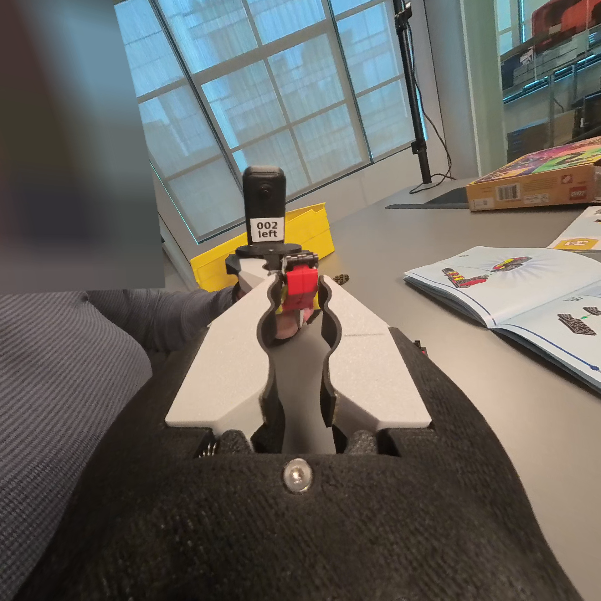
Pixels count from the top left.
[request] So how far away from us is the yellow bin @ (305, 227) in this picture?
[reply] Looks like 50.4 cm.
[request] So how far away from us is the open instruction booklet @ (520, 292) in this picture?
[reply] Looks like 20.8 cm.
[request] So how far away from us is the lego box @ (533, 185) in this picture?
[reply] Looks like 33.5 cm.
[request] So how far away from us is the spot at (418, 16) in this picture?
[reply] Looks like 257.0 cm.
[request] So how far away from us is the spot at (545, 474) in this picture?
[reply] Looks like 11.7 cm.
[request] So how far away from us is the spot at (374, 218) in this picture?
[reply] Looks like 66.5 cm.
